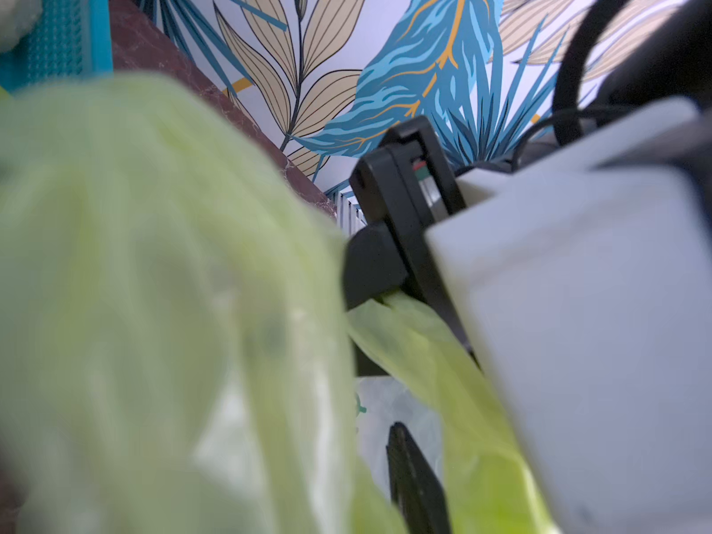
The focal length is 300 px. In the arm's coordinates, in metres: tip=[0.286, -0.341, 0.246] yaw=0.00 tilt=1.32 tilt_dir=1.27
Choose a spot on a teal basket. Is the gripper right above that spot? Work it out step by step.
Teal basket: at (64, 49)
Going straight down, the gripper lands at: (92, 495)
Error right in the image ~ -0.174 m
Error up in the image ~ 0.272 m
Image right, in the arm's axes = (cos(yaw), sin(yaw)) = (cos(0.00), sin(0.00)) = (1.000, 0.000)
Image up, in the arm's axes = (-sin(yaw), cos(yaw)) = (0.000, 1.000)
Move = error right * image right + error up * image up = -0.174 * (1.000, 0.000) + 0.272 * (0.000, 1.000) = (-0.174, 0.272) m
Target = tip + move = (0.286, -0.341) + (-0.174, 0.272) = (0.112, -0.069) m
Length of the move = sqrt((-0.174)**2 + 0.272**2) = 0.323 m
Lined up (within 0.02 m)? 0.323 >= 0.02, so no
